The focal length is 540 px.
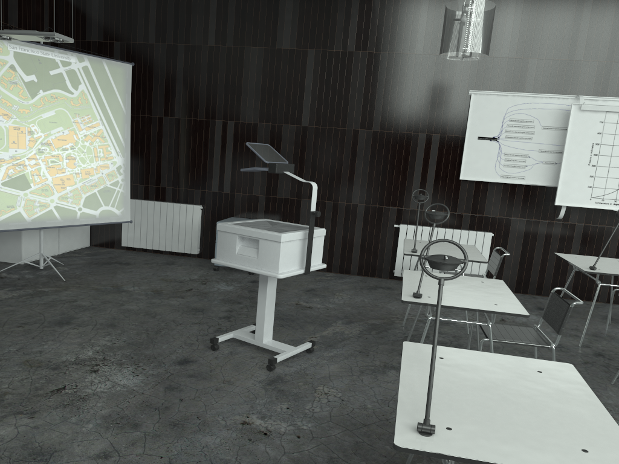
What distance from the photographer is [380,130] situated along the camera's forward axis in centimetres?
626

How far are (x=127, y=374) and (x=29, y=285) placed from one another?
2372 mm

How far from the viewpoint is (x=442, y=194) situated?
6.23m

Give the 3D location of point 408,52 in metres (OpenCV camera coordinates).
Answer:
(1.13, -2.05, 6.11)

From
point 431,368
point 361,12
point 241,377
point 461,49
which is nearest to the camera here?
point 431,368

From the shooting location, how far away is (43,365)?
3387 millimetres

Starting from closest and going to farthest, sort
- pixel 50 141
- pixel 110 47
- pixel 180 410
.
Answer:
pixel 180 410
pixel 50 141
pixel 110 47

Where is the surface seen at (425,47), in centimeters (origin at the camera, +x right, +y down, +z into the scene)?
(132, -209, 607)

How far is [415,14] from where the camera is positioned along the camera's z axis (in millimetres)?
6061

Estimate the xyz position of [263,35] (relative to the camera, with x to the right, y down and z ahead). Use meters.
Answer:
(-0.54, -2.35, 6.39)

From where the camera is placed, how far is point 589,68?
228 inches

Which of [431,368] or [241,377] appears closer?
[431,368]

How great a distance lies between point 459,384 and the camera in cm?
195

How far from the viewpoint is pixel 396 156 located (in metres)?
6.26

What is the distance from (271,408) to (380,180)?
12.5 ft

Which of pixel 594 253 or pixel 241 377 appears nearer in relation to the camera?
pixel 241 377

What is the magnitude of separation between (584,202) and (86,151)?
17.6 ft

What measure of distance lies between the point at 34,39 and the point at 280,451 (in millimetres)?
3387

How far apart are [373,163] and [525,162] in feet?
5.51

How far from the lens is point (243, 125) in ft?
21.5

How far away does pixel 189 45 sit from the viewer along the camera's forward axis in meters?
6.56

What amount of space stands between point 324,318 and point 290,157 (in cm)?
242

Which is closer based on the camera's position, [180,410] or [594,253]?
[180,410]
